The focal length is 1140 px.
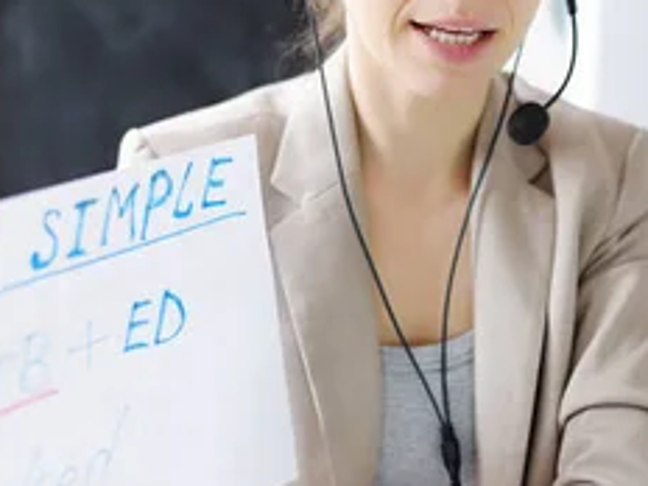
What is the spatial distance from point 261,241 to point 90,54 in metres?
0.89

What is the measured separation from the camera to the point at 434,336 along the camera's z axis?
928 millimetres

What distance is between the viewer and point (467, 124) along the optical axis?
954 mm

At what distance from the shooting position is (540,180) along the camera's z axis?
948 mm

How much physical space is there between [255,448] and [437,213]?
0.35 meters

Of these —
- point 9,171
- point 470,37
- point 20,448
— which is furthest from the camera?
point 9,171

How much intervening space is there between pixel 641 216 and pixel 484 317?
17cm

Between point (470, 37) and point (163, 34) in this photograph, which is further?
point (163, 34)

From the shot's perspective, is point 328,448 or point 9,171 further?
point 9,171

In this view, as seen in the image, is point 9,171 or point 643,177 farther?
point 9,171

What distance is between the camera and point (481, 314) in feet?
2.94

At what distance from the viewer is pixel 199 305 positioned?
0.64 m

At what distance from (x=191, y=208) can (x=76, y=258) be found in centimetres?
8

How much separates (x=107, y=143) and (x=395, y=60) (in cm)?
71

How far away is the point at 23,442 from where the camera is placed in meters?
0.56

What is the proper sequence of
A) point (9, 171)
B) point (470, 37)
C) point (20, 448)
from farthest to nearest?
point (9, 171) > point (470, 37) > point (20, 448)

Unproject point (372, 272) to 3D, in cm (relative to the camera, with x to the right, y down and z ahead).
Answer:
(4, 2, 90)

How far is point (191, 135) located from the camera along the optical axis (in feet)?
3.02

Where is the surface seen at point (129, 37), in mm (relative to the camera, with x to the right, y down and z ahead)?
(-242, -261, 1489)

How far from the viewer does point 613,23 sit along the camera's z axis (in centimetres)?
152

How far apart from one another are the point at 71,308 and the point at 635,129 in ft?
1.96

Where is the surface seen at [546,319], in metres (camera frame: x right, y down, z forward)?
(0.18, 0.06, 0.89)

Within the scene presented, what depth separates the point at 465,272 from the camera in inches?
37.0
